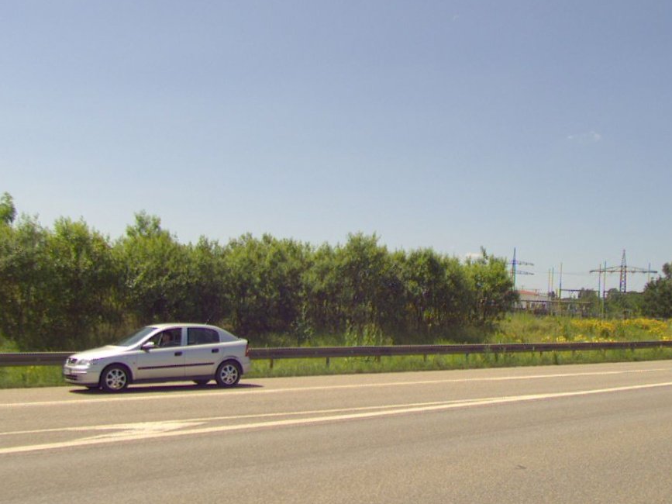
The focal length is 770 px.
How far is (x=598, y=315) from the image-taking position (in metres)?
46.7

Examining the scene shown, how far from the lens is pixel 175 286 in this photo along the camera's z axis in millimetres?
24357

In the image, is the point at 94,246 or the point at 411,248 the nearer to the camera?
the point at 94,246

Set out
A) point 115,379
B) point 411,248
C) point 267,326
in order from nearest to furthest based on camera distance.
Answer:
1. point 115,379
2. point 267,326
3. point 411,248

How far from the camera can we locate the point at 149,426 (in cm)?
1049

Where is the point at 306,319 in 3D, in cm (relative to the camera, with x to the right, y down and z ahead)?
(-121, 267, 3138)

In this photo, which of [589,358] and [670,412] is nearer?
[670,412]

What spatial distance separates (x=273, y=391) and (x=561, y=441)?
765 centimetres

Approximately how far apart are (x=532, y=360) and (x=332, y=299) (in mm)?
7495

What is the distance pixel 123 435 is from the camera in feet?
31.8

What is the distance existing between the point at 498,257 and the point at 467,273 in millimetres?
5083

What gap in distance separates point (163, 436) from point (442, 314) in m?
24.3

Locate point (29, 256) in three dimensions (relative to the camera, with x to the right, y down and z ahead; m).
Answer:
(-8.80, 0.13, 21.98)

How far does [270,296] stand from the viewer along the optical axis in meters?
26.5

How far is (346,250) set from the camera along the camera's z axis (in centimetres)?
2918

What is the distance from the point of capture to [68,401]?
13.9m

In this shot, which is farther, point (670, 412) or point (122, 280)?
point (122, 280)

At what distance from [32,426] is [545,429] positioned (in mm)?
7165

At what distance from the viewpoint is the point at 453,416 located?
11978 millimetres

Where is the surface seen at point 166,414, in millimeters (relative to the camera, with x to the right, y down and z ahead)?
(-2656, 2444, 11845)

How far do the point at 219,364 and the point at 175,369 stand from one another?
106 centimetres

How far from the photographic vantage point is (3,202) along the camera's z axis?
27296 millimetres

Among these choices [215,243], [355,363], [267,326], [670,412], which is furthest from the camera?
[267,326]
